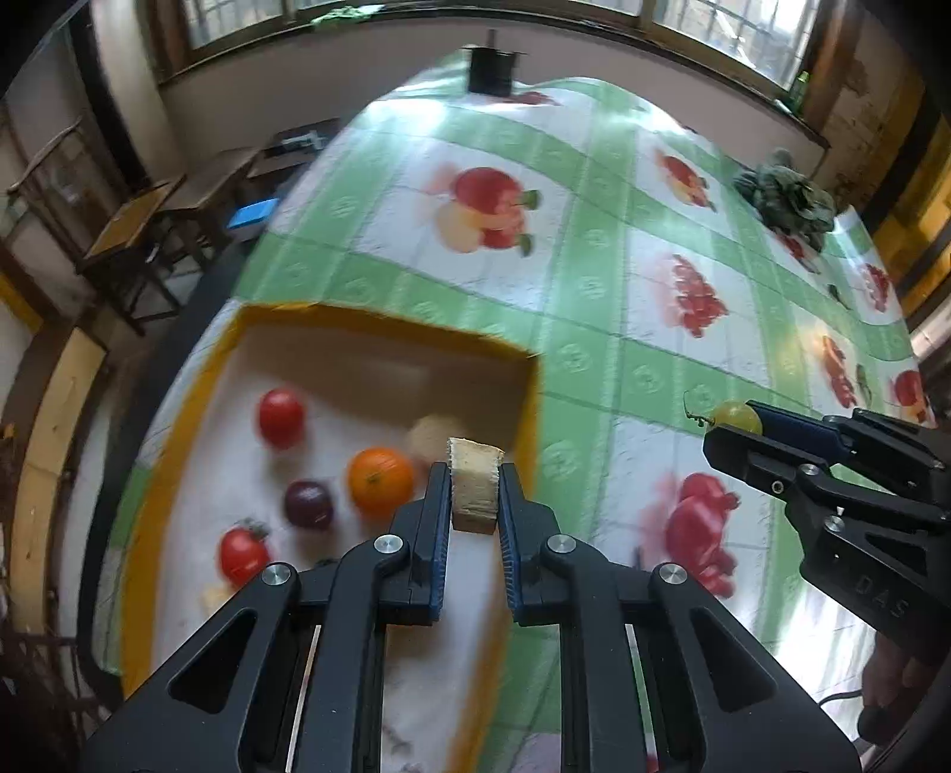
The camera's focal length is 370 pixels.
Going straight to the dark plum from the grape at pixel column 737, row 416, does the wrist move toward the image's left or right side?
Left

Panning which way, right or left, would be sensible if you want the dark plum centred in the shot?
Left

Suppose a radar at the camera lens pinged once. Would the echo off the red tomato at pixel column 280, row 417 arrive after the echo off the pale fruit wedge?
Yes

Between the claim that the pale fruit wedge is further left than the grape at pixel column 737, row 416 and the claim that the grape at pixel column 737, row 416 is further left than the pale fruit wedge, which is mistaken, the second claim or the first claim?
The second claim

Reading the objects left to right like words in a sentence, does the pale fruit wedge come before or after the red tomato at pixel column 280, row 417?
After

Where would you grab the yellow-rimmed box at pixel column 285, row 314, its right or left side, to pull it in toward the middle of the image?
Right

